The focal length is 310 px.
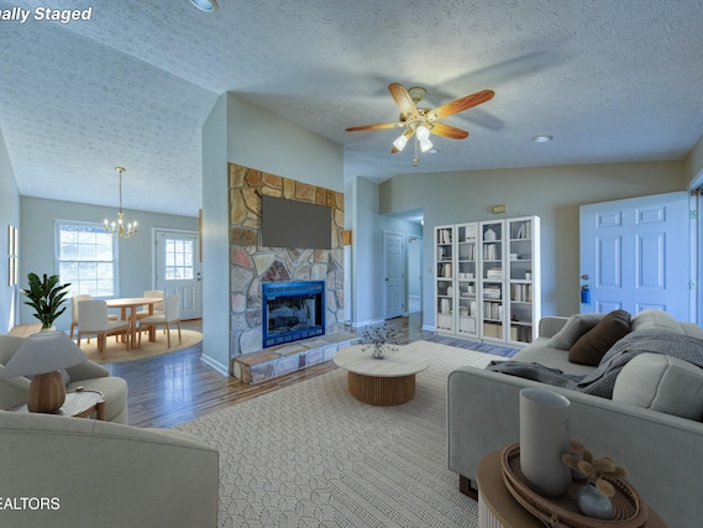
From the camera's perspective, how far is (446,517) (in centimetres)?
150

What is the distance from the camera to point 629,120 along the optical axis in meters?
2.85

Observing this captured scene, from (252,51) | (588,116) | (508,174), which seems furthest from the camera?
(508,174)

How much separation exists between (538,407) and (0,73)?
4.57 meters

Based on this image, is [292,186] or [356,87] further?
[292,186]

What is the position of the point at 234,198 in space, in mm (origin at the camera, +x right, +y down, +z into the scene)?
(-1282, -714, 3335)

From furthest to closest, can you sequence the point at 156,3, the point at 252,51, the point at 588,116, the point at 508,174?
the point at 508,174 > the point at 588,116 > the point at 252,51 > the point at 156,3

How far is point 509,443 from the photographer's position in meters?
1.42

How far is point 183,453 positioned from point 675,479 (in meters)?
1.71

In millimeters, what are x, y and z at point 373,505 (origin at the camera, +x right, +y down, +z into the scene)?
(110, 1218, 1571)

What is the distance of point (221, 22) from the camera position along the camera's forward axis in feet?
6.93

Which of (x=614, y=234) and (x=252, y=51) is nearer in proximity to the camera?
(x=252, y=51)

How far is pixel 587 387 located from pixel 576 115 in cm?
255

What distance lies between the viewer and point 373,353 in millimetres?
2945

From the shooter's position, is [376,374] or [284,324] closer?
[376,374]

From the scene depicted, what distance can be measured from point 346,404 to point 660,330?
2150 millimetres

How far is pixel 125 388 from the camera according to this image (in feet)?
6.41

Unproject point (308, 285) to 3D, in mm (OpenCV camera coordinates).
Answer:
(-586, 279, 4134)

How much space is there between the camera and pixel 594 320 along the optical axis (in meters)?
2.85

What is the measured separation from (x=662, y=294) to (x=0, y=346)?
5.64 meters

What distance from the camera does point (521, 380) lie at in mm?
1467

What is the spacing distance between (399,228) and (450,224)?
69.7 inches

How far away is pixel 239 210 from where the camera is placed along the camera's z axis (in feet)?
11.1
